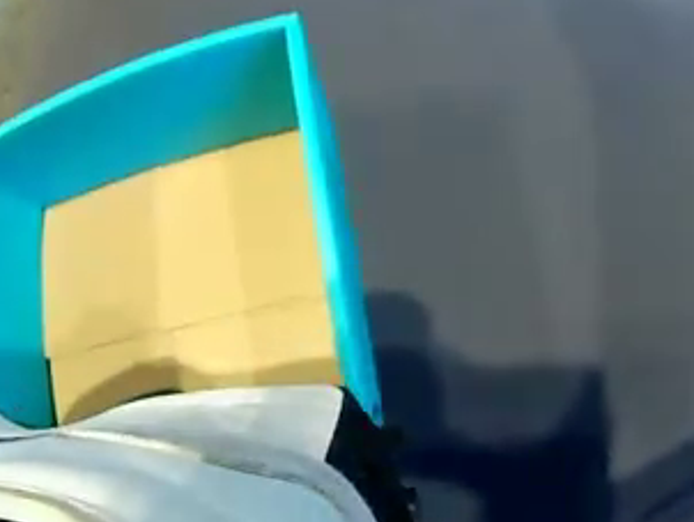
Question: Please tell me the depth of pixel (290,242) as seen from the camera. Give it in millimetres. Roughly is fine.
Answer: around 377 mm

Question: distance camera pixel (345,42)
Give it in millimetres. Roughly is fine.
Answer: around 418 mm

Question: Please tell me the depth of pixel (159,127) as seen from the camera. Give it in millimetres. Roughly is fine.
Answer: around 341 mm

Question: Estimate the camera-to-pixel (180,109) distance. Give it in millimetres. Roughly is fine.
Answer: around 325 mm

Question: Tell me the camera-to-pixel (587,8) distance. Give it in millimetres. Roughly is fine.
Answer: around 409 mm

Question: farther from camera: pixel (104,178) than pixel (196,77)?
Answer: yes

